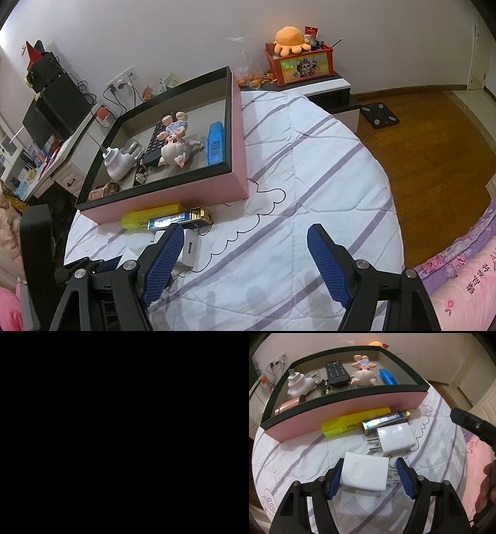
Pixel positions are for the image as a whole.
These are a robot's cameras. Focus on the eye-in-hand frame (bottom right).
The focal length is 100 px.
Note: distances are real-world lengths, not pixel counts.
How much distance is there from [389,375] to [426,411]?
115 mm

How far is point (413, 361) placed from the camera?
1.04 m

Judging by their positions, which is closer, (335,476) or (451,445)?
(335,476)

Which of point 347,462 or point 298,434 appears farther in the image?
point 298,434

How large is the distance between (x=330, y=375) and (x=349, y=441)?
15.3 centimetres

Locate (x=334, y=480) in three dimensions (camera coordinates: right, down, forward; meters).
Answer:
(-0.033, 0.042, 0.077)

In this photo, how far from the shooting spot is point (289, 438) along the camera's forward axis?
119 mm

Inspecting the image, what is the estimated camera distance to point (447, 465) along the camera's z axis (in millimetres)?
123

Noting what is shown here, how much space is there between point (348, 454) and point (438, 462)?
0.472 ft

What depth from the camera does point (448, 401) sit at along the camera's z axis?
1.41m

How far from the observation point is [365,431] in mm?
126

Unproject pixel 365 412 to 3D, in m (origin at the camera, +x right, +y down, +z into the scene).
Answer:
(-0.007, -0.031, 0.130)

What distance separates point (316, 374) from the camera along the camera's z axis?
0.528ft

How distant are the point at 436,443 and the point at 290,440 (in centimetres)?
25.5

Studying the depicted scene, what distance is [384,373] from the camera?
180mm

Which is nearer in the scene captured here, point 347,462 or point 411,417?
point 347,462

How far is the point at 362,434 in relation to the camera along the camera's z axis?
0.14 meters
